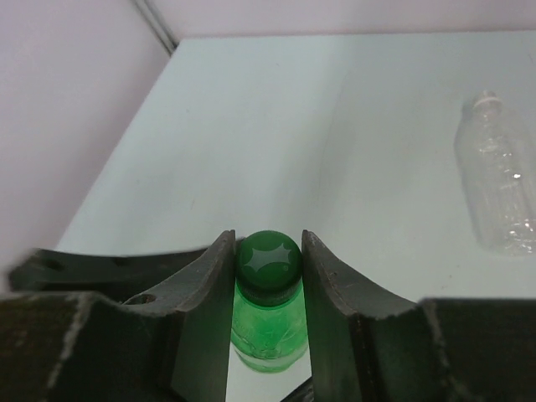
Held up as a printed transparency and seen from its printed side, which side of the bottle at 496,154 would the green cap at 269,255 be on, left or right?
(A) left
(B) right
A

Towing the bottle at 496,154 and the green cap at 269,255 away from the lens together, is the bottle at 496,154 the trailing one?
(A) yes
(B) no
B

Is it wrong to say that the bottle at 496,154 sits left of the green cap at 269,255 from the camera's point of view?
(A) no
(B) yes
B

Towing the bottle at 496,154 and the green cap at 269,255 away from the lens together, is the green cap at 269,255 the trailing one?
(A) yes
(B) no
A

